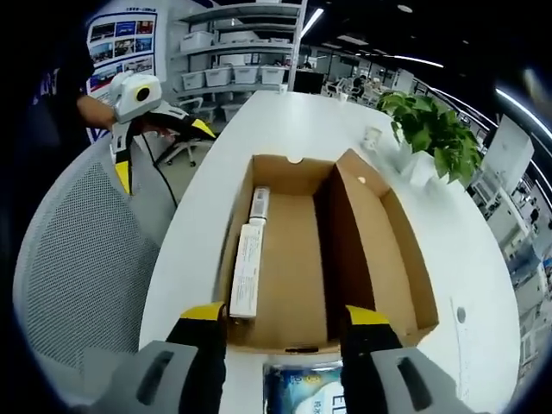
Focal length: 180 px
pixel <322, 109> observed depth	88.4 cm.
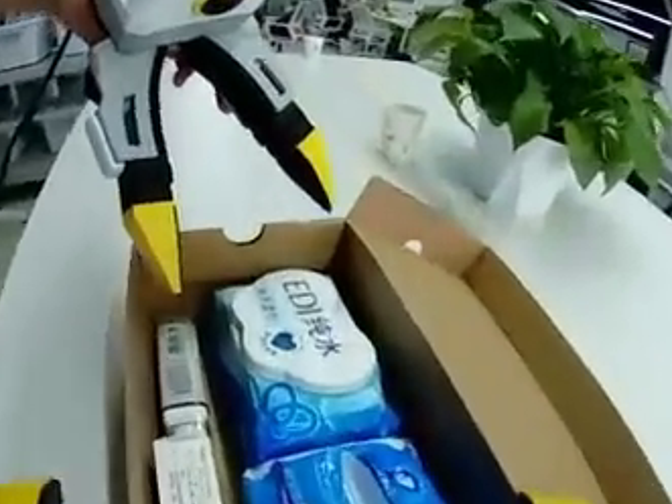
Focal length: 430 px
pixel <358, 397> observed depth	22.3 cm.
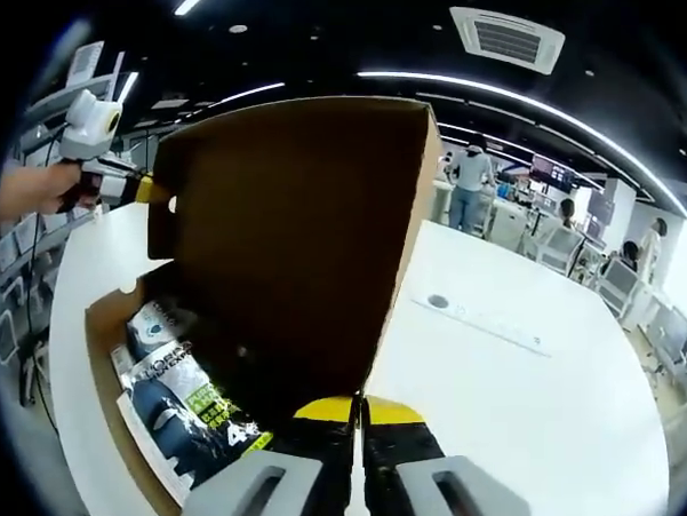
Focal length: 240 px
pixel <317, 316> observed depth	14.3 cm.
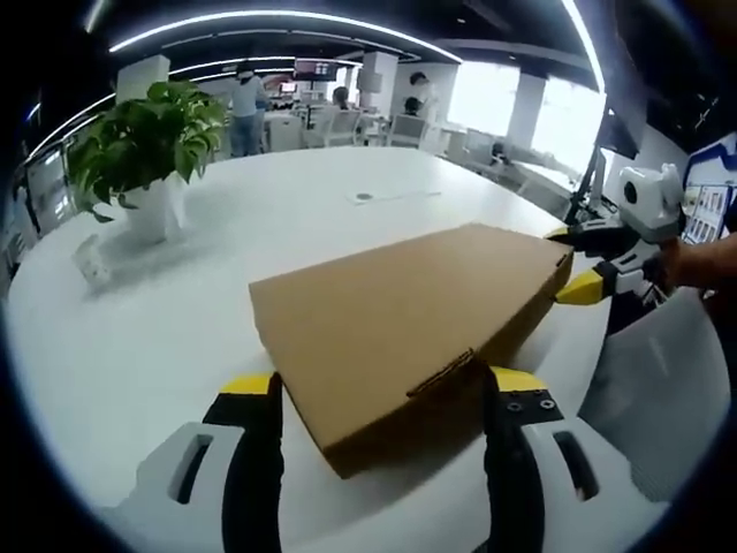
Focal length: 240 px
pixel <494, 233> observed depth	26.3 cm.
